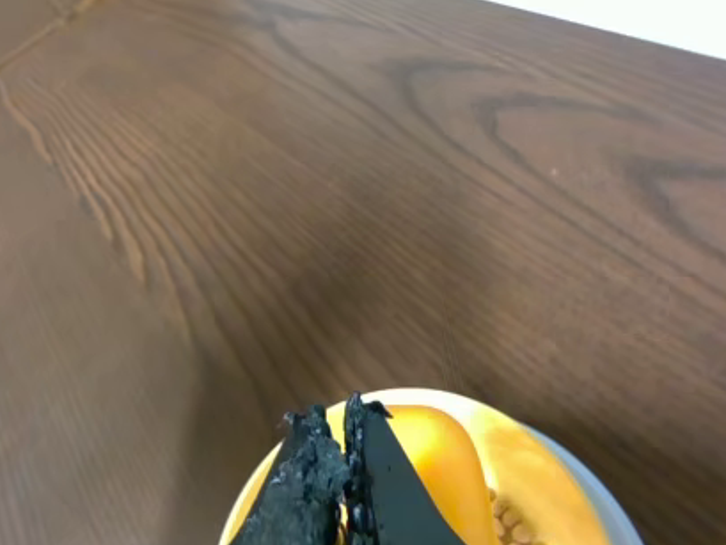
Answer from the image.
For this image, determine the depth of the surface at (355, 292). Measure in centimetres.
~33.4 cm

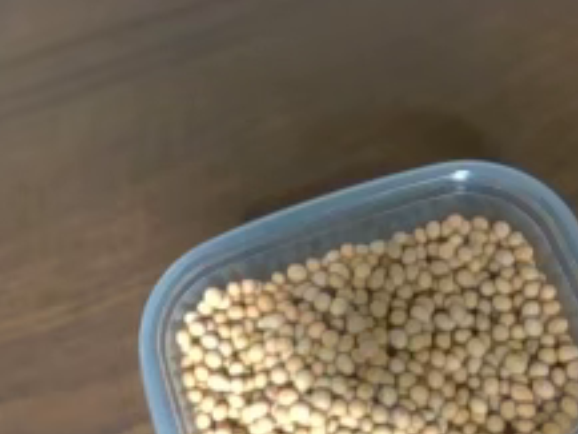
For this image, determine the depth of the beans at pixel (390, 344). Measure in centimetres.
~32.2 cm

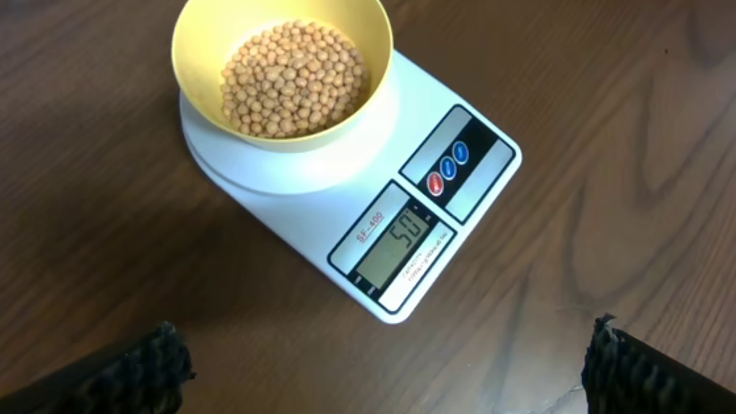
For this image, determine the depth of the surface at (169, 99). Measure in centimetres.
~31.8 cm

